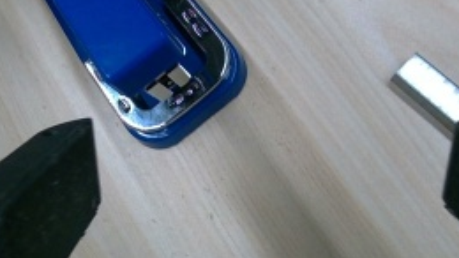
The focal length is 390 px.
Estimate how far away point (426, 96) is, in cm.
14.6
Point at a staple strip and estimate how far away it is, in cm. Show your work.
Pixel: (440, 92)
Edge pixels: (428, 112), (453, 82)
Apparent span = √((453 - 428)² + (112 - 82)²) = 39 px
Physical span ≈ 1.4 cm
Depth = focal length × physical span / apparent span = 390 × 1.4 / 39 = 14.0 cm
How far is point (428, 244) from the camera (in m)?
0.142
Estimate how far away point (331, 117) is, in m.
0.158
